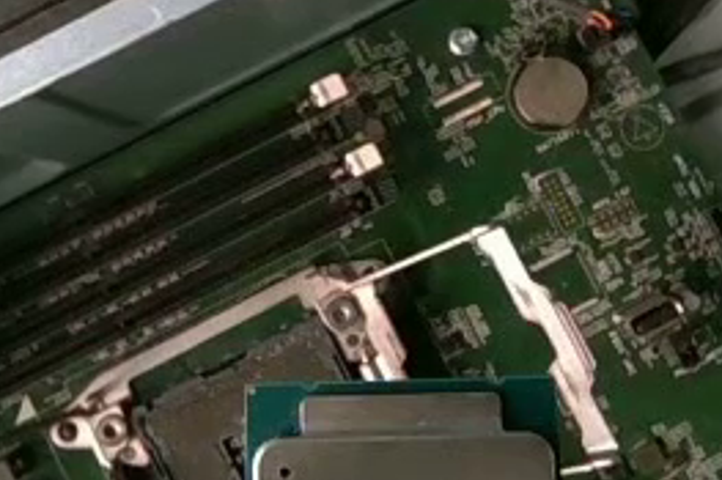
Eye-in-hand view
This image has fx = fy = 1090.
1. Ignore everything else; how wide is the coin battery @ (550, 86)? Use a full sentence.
The width across the coin battery @ (550, 86) works out to 21 millimetres.
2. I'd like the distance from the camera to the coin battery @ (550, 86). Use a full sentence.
The coin battery @ (550, 86) lies at roughly 297 millimetres from the camera.
